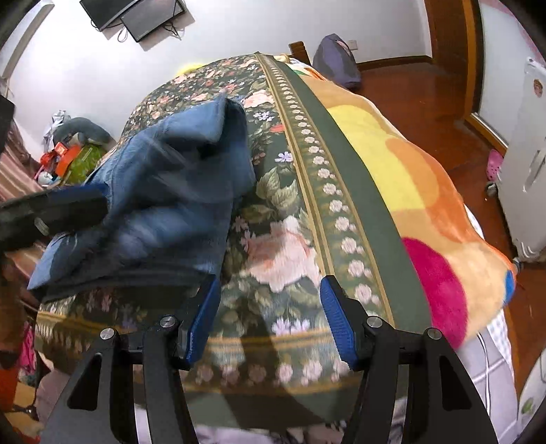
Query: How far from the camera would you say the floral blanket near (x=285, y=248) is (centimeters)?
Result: 16 centimeters
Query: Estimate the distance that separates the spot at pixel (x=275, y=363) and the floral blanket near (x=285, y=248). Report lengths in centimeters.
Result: 8 centimeters
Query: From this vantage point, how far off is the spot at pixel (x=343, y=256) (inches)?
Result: 6 inches
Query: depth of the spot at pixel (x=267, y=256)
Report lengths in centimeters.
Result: 16 centimeters
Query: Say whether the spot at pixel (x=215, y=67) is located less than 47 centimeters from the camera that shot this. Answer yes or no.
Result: no
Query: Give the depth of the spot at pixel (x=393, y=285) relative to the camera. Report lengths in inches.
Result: 5 inches
